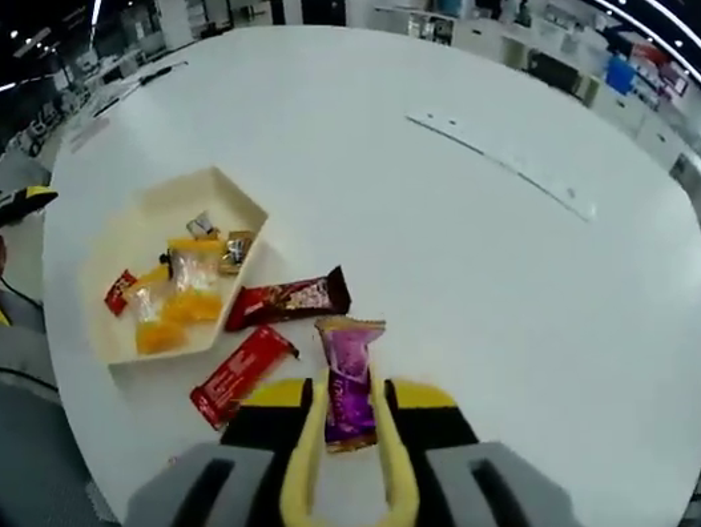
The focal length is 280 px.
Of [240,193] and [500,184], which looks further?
[500,184]

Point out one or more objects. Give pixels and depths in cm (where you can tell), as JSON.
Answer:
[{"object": "purple snack packet", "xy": [346, 378]}, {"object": "dark brown bar", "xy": [287, 300], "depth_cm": 19.9}, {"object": "cream hexagonal tray", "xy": [170, 209], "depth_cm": 26.5}, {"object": "red bar", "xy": [244, 375], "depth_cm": 17.0}]

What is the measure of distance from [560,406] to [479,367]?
8.5 centimetres

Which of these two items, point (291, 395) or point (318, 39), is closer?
point (291, 395)

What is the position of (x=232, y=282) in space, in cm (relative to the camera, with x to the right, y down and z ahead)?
(-9.7, 1.6, 21.5)

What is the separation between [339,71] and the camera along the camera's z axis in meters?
0.492

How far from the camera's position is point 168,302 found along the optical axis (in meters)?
0.186

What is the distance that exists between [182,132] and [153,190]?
20.6 centimetres

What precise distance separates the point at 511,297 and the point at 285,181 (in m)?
0.253

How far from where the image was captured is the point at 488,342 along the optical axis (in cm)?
19.0

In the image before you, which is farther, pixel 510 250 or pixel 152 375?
pixel 510 250

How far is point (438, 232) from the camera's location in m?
0.248

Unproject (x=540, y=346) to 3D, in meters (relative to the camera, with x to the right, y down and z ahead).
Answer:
(0.155, 0.069, 0.183)

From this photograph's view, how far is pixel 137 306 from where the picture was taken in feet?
0.582

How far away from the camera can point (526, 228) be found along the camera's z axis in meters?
0.250

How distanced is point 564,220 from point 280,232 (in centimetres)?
31.8

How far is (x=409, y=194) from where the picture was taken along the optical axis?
27.4 cm

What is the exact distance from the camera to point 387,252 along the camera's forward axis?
9.34 inches
